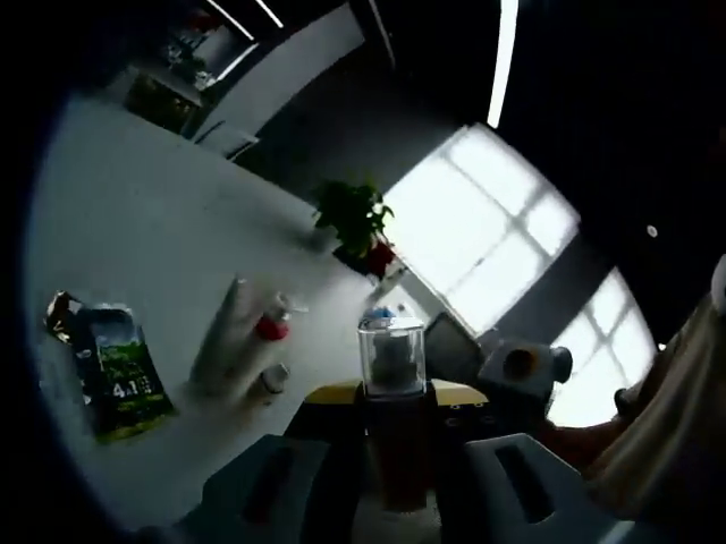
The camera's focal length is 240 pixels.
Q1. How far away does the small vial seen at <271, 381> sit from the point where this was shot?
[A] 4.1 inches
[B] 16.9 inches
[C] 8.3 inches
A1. C

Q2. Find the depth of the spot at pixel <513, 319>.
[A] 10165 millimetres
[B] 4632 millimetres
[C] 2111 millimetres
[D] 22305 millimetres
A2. C

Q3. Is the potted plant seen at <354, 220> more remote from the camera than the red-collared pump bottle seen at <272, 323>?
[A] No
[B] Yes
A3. B

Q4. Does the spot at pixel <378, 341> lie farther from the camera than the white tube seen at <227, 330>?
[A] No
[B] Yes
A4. A

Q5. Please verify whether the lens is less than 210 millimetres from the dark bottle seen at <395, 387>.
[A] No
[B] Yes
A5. B

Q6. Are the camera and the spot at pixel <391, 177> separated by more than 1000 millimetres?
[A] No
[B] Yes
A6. B

